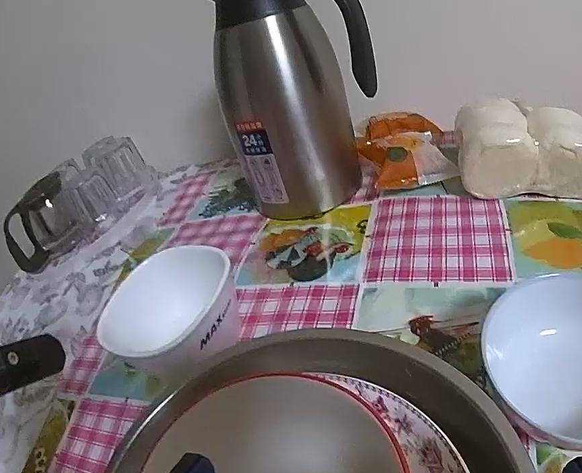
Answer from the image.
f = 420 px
Which is the more distant of point (x=495, y=430) and point (x=471, y=281)? Tell me briefly.
Seen from the camera, of point (x=495, y=430) and point (x=471, y=281) the further one is point (x=471, y=281).

Order point (x=191, y=133) and point (x=363, y=189) by distance to the camera: which is closest? Tell me briefly.
Weighing point (x=191, y=133) against point (x=363, y=189) for camera distance, the nearer is point (x=363, y=189).

What distance is point (x=235, y=308) from the camera at in centimetres? Tell me briefly.
Point (x=235, y=308) is at a depth of 30.9 cm.

What is the direct line distance between point (x=191, y=133) and point (x=363, y=189) in centimetres? Tell me briefly.
Between point (x=191, y=133) and point (x=363, y=189), the distance is 33.3 cm.

